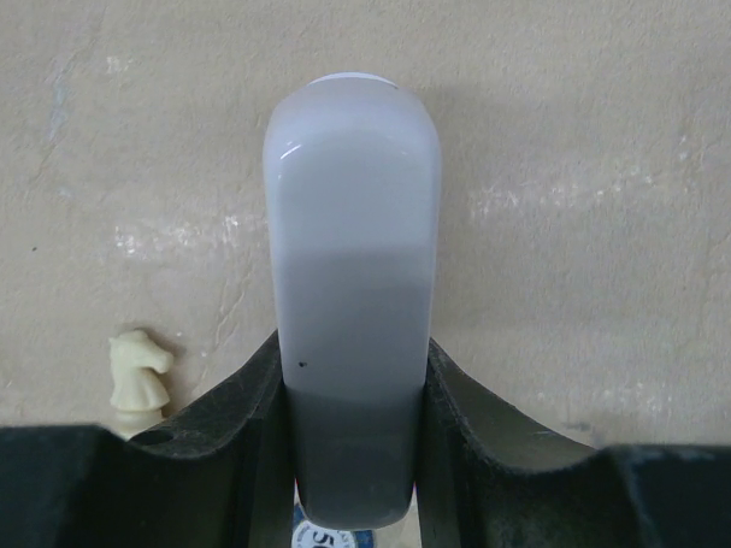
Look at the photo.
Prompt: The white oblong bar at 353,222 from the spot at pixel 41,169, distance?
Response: Somewhere around 17.0 cm.

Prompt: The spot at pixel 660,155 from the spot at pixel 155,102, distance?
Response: Somewhere around 17.6 cm.

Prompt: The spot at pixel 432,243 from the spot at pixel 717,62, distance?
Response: Somewhere around 15.0 cm.

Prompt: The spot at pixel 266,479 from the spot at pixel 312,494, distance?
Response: Somewhere around 3.4 cm.

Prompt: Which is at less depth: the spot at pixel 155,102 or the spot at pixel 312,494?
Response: It's the spot at pixel 312,494.

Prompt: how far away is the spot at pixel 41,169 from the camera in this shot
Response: Its depth is about 19.5 cm.

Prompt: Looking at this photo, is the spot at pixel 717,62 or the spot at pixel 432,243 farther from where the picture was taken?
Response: The spot at pixel 717,62 is further.

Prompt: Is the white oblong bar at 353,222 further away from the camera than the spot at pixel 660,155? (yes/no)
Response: No.

